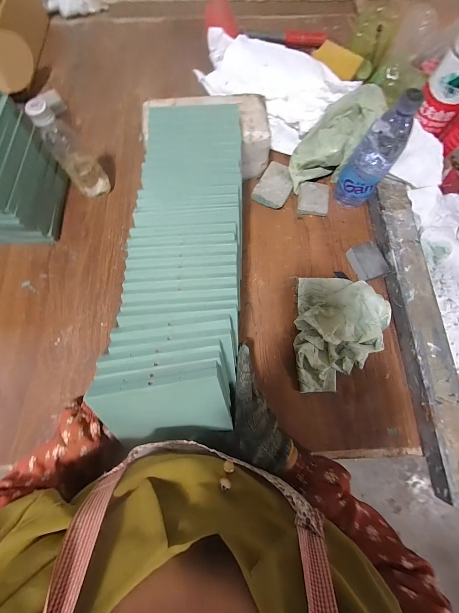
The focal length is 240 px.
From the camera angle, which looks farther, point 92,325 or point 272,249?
point 272,249

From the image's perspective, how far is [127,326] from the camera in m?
0.29

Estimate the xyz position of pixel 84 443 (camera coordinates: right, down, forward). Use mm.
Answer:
(-178, 167, 294)

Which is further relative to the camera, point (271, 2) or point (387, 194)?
point (271, 2)

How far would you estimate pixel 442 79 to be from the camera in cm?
41.5

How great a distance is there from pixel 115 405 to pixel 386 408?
414 mm

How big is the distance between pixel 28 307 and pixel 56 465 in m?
0.29

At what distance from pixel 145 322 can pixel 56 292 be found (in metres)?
0.28

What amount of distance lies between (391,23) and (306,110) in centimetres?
30.1

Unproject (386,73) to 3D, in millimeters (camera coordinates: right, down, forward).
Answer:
(334, -494, 509)

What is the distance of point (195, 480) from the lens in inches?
8.80

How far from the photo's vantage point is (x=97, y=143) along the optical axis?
532mm

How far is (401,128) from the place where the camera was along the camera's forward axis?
354mm

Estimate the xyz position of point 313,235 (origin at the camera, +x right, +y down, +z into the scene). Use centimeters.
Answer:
(16.9, -14.4, 48.6)

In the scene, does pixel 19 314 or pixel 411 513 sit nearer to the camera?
pixel 19 314

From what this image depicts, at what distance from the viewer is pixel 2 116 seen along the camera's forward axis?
358mm

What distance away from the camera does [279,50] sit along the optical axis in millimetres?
531

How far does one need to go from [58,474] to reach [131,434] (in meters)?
0.09

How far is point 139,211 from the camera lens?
0.33 metres

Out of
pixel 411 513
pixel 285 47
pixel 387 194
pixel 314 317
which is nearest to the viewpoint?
pixel 314 317

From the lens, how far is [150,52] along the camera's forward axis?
616mm

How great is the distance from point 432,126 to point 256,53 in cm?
40.7

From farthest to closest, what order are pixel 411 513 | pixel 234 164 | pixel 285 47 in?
1. pixel 411 513
2. pixel 285 47
3. pixel 234 164
